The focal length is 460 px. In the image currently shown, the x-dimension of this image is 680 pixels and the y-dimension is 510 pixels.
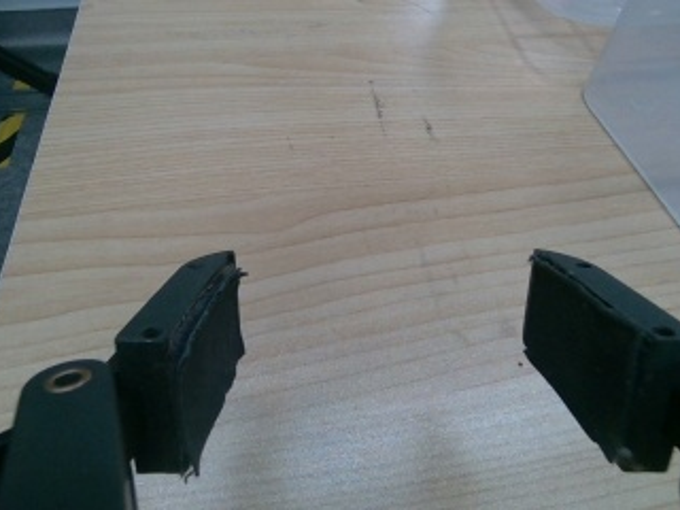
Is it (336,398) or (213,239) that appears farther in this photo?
(213,239)

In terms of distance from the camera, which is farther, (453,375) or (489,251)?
(489,251)

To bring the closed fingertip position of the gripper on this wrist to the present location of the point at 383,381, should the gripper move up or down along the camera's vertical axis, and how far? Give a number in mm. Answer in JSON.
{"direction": "down", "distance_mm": 32}

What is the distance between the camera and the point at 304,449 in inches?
5.18

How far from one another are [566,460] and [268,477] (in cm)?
8.5

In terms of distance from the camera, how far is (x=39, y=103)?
43.87 inches

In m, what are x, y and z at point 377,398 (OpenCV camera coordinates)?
(0.011, 0.044, 0.141)

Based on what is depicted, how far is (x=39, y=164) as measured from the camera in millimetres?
192

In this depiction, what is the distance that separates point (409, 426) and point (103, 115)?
18.9 centimetres

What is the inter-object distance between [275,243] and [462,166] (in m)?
0.090

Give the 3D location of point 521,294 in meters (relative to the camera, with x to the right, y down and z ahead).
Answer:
(0.065, 0.014, 0.166)

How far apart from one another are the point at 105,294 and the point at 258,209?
0.063 m

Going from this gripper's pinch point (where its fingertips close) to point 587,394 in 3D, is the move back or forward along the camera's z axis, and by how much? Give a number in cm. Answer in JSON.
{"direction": "back", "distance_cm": 3.0}

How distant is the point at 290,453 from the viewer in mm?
131

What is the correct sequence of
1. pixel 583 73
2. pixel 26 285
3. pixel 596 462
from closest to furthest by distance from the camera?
pixel 596 462, pixel 26 285, pixel 583 73

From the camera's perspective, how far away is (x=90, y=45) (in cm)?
24.5

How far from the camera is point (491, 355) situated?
151 mm

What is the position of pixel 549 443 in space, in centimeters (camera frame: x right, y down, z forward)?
(6.2, 5.5, 13.6)

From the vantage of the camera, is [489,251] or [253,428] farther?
[489,251]

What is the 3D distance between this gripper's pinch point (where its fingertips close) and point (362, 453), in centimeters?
5.3

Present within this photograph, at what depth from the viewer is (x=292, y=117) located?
0.218 meters

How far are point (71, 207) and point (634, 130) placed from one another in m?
0.243

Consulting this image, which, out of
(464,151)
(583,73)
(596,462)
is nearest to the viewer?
(596,462)

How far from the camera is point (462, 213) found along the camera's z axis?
18.7 centimetres

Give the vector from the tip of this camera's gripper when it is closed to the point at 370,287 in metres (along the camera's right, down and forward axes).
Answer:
(0.002, 0.004, 0.051)

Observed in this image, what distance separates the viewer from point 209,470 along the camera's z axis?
12.7 centimetres

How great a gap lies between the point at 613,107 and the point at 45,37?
1.287 m
